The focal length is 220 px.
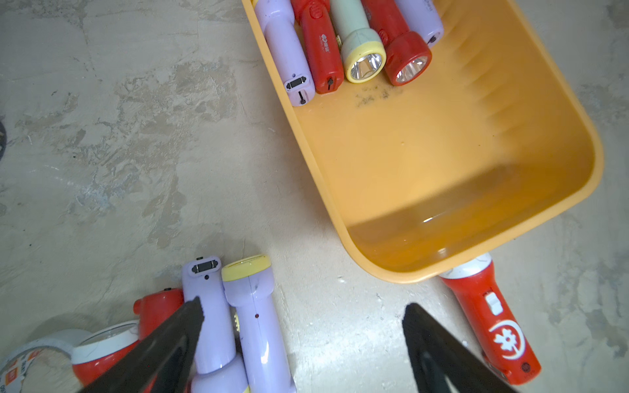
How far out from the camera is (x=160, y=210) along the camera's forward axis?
0.238 m

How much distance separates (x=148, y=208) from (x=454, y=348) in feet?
0.908

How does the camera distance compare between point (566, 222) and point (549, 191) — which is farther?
point (566, 222)

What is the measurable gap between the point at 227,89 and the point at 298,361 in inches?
11.42

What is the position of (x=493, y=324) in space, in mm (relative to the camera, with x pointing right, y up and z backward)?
(169, -112, -197)

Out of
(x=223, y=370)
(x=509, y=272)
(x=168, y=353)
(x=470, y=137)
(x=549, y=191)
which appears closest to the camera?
(x=168, y=353)

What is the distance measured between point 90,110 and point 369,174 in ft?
1.091

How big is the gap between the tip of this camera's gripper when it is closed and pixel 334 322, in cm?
14.9

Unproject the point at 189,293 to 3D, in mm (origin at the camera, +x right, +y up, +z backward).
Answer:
(-101, -84, -192)

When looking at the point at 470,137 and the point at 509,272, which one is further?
the point at 470,137

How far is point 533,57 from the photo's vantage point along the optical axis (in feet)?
0.688

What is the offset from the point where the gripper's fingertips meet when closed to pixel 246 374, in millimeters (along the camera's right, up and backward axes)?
(-51, -97, -93)

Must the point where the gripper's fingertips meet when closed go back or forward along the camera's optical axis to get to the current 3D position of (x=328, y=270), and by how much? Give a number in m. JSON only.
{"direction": "forward", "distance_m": 0.136}

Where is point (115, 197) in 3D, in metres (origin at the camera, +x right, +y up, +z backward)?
(-0.207, -0.006, -0.240)

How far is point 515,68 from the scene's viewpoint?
0.225 metres

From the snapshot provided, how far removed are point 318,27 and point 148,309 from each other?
310 millimetres

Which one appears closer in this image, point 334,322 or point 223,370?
point 223,370

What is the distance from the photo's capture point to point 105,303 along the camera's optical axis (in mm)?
220

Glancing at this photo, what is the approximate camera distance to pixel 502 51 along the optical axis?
23.1cm

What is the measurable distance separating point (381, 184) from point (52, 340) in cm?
35.1

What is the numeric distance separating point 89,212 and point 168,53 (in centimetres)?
19.8

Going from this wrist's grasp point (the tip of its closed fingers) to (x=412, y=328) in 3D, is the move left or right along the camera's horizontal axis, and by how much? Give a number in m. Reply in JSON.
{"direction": "right", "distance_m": 0.043}

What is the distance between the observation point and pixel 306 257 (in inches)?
9.17

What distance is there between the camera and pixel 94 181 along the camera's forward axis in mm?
242

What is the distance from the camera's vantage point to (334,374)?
21.3cm

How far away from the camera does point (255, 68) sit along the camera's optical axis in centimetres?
27.4

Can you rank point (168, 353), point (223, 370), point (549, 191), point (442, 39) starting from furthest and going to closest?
point (442, 39), point (549, 191), point (223, 370), point (168, 353)
